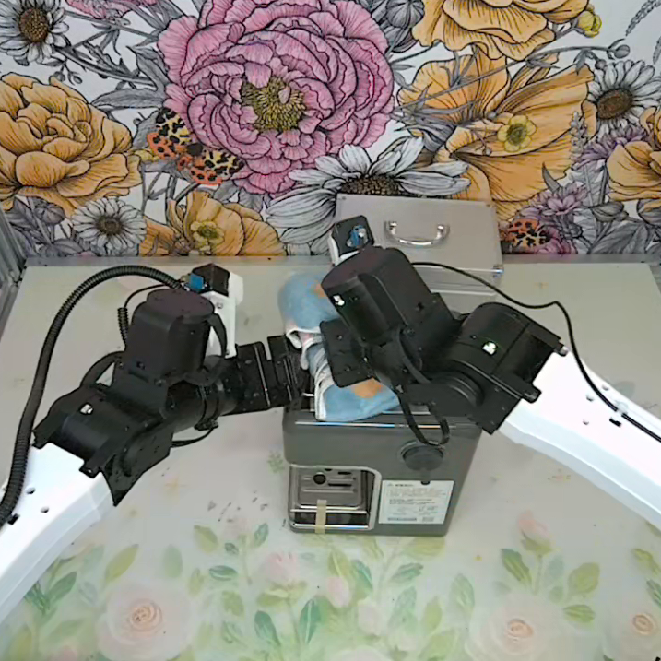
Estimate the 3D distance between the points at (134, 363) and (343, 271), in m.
0.183
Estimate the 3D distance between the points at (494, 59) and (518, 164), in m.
0.193
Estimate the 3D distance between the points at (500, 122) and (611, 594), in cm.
68.1
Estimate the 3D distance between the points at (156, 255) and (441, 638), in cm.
79.9
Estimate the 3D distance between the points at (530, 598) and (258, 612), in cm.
33.8
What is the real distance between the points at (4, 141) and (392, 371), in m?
0.833
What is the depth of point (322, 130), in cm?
107.4
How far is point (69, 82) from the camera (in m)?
1.011
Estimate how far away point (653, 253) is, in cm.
127.9
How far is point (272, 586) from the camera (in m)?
0.878
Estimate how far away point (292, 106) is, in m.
1.040
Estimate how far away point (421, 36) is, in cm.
96.2
